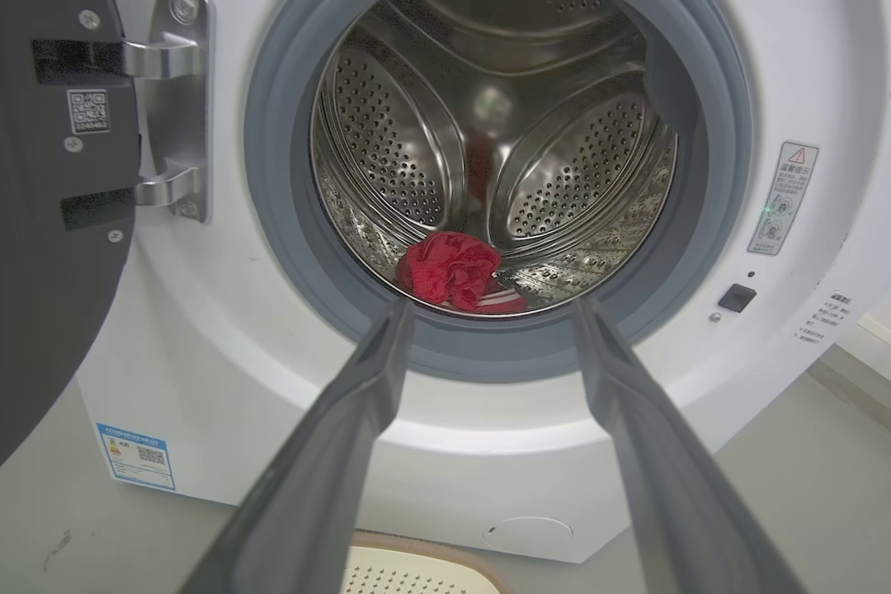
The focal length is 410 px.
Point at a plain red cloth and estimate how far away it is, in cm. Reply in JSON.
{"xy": [445, 266], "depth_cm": 50.2}
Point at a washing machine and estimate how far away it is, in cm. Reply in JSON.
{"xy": [705, 157], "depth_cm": 27.3}
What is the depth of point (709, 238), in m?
0.295
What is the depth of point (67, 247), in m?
0.204
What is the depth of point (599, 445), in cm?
40.0
